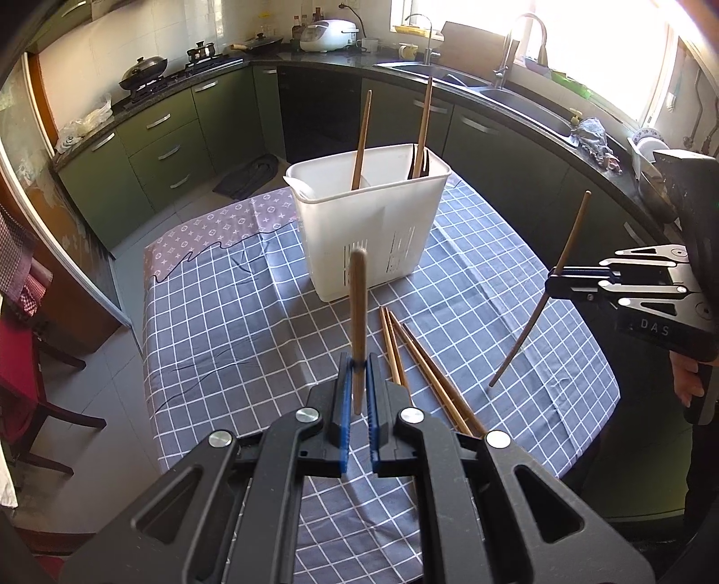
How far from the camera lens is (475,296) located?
34.5 cm

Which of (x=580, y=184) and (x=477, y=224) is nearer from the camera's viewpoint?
(x=477, y=224)

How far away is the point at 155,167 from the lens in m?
1.161

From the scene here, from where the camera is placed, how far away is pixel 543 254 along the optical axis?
798 millimetres

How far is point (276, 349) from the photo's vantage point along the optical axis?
299 millimetres

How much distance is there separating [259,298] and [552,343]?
39.9 centimetres

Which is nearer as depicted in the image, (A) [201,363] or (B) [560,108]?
(A) [201,363]

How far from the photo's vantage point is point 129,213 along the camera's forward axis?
1.190 meters

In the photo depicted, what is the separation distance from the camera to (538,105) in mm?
762

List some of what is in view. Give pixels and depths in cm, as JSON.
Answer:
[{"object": "sink", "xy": [516, 99], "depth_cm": 79.5}, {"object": "wooden chopstick", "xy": [358, 314], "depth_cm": 11.1}, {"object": "white slotted utensil holder", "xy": [369, 224], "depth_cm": 24.4}, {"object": "table", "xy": [215, 324], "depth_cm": 31.3}]

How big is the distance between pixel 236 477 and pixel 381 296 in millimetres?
292

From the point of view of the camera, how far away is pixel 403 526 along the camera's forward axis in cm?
19.7

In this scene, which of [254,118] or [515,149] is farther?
[254,118]

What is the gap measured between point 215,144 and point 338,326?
5.570 feet

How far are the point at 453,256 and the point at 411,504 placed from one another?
0.322m

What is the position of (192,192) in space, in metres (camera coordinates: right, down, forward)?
(-1.081, -0.668, 1.500)

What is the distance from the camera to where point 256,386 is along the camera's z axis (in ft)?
0.902

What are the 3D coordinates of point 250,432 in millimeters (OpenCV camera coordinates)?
(-110, 143, 247)
